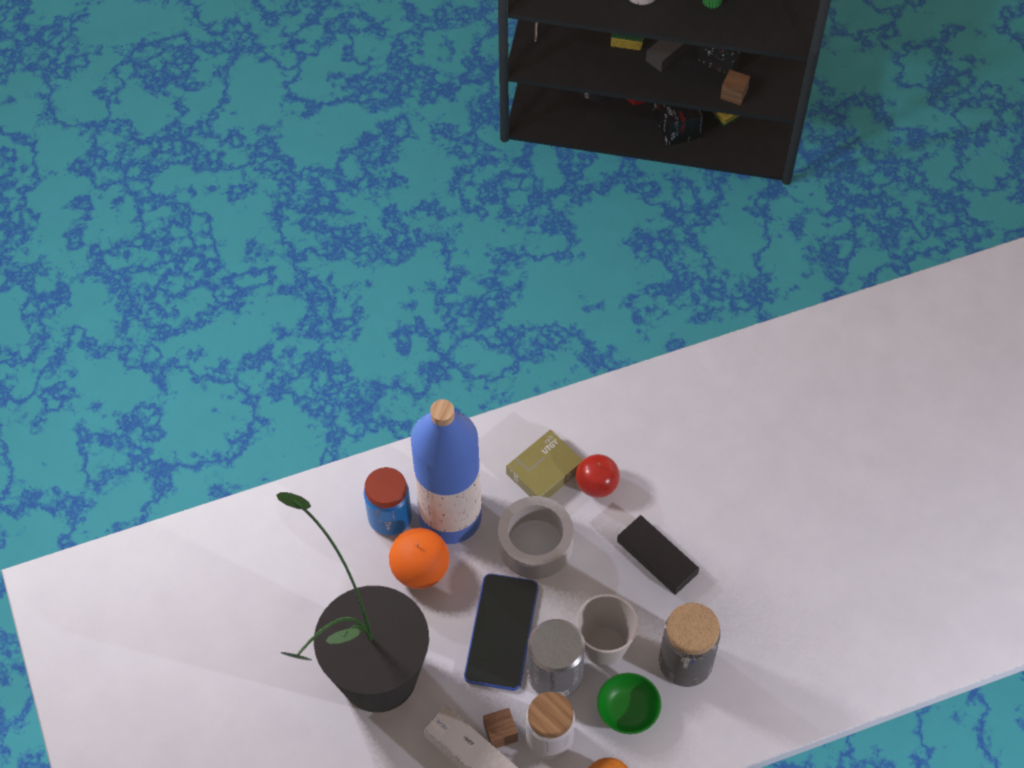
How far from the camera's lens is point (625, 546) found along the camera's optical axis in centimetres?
252.7

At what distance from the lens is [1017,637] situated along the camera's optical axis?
2469mm

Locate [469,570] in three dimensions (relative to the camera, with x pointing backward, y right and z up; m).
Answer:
(-2.522, -0.059, -0.259)

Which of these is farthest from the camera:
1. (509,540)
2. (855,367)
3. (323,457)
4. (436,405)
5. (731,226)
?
(731,226)

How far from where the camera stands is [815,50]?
333.9 centimetres

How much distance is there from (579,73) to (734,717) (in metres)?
1.59

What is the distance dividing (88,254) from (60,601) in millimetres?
1278

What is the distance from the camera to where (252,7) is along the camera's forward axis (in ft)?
12.94

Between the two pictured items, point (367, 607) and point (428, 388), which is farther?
point (428, 388)

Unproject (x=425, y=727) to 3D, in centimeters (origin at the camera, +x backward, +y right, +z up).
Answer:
(-237.6, -11.3, -44.9)

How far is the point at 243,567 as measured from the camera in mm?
2525

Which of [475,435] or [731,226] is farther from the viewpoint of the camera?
[731,226]

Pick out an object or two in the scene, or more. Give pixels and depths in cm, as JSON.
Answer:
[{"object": "bottle", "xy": [447, 473], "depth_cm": 235.1}, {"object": "can", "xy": [556, 657], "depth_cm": 234.2}]

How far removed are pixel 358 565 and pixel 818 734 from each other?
665mm

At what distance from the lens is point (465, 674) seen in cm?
243.8

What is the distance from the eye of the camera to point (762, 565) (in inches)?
99.34

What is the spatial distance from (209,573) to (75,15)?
1.84 m

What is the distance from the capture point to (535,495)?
2552 millimetres
